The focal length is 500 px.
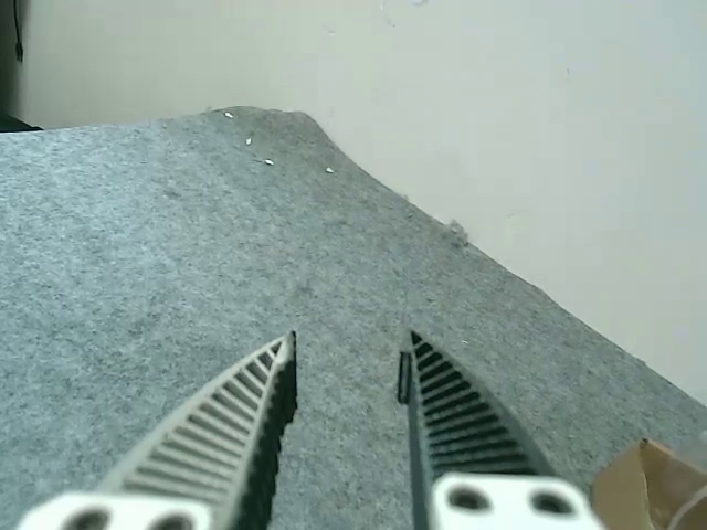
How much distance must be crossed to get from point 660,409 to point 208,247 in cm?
33.6

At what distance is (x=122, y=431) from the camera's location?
222mm

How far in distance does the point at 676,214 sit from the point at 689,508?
0.245m

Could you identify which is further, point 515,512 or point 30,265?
point 30,265

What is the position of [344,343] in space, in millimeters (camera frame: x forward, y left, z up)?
(303, 5, -45)

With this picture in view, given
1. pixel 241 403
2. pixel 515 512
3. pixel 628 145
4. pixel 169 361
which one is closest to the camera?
pixel 515 512

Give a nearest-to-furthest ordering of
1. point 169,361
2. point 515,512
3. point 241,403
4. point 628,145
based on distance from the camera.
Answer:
point 515,512 → point 241,403 → point 169,361 → point 628,145

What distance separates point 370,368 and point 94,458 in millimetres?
148

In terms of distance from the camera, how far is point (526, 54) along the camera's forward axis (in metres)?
0.431

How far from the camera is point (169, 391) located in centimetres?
24.4

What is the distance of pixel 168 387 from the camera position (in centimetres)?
24.5

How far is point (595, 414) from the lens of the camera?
33.5 cm

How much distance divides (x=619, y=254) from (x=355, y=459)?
32.4cm

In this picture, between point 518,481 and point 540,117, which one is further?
point 540,117

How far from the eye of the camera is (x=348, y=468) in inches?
9.69

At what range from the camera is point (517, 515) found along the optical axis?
71 millimetres

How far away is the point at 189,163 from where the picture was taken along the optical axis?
37.8cm

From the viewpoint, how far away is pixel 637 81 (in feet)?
1.288

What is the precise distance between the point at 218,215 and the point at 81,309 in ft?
0.383

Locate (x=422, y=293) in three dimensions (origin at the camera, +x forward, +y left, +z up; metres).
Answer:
(0.358, -0.050, -0.017)

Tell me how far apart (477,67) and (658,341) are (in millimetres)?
293

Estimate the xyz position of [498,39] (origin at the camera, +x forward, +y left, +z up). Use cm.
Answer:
(43.5, -12.7, 20.0)

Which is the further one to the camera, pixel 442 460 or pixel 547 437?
pixel 547 437
